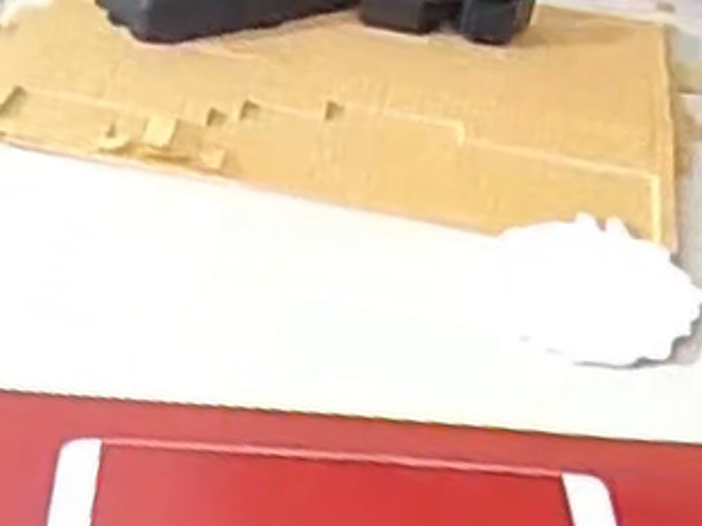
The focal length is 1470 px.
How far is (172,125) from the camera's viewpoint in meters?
0.522

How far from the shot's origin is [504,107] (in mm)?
560

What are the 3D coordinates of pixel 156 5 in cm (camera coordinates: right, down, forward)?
(-7.6, -10.1, 56.7)

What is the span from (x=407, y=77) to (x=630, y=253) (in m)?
0.122

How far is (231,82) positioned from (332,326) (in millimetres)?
133

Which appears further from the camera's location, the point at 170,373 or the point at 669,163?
the point at 669,163

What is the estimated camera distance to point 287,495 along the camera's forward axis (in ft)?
1.281

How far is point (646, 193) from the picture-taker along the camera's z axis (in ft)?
1.719

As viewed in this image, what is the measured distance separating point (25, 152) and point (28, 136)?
1.0 cm

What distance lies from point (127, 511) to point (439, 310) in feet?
0.431

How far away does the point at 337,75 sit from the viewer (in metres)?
0.558

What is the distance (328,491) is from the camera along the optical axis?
395 millimetres

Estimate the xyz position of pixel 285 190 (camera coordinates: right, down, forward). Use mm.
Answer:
(-23, -25, 502)

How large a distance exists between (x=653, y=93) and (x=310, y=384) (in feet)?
0.748

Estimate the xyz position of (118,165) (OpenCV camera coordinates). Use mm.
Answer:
(-80, -33, 502)

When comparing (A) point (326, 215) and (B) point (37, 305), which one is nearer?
(B) point (37, 305)

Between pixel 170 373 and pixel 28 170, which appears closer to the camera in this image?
pixel 170 373

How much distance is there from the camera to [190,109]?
1.740ft

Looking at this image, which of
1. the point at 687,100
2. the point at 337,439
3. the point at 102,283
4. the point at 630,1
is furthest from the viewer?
the point at 630,1

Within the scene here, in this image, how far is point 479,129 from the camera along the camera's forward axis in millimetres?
545

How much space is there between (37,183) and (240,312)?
9.1 cm

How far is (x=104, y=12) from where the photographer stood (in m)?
0.574

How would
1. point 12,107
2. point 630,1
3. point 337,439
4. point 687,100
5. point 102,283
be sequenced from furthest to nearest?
point 630,1 > point 687,100 > point 12,107 > point 102,283 > point 337,439
